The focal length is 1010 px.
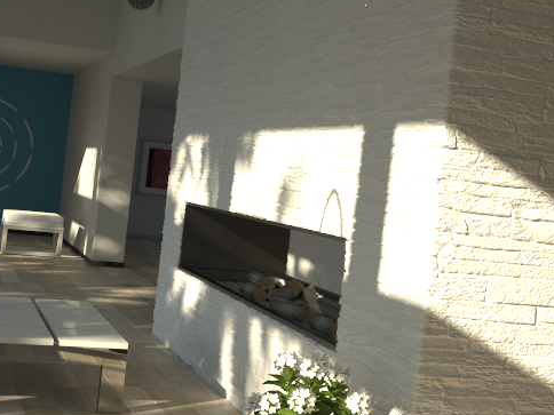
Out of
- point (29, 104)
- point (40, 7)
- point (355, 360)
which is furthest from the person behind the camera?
point (29, 104)

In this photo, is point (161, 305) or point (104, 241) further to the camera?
point (104, 241)

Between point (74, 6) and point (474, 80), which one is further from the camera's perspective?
point (74, 6)

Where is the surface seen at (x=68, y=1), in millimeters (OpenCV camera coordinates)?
(-2104, -2077, 10181)

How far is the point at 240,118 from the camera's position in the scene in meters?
5.08

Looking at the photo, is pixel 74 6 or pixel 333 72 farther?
pixel 74 6

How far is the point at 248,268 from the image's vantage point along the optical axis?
6.24 m

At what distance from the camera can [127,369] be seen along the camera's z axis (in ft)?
17.4

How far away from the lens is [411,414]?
3.04m

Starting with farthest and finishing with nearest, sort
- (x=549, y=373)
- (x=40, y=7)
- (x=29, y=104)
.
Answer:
(x=29, y=104) > (x=40, y=7) > (x=549, y=373)

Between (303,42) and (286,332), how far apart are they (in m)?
1.22

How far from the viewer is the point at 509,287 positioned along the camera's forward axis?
10.2 feet

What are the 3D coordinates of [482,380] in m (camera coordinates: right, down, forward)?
(0.63, 0.53, 3.11)

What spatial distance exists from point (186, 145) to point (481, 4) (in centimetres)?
342

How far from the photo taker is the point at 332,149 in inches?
152

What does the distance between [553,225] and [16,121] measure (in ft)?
36.7

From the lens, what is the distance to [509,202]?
310 cm

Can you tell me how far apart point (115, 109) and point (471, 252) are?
25.4ft

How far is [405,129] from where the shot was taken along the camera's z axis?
3253 millimetres

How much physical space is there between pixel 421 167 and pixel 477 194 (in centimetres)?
19

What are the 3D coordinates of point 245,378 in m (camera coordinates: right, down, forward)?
(-0.14, 0.78, 4.62)

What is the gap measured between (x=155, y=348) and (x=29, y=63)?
24.7ft

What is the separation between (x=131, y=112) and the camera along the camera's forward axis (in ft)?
34.3
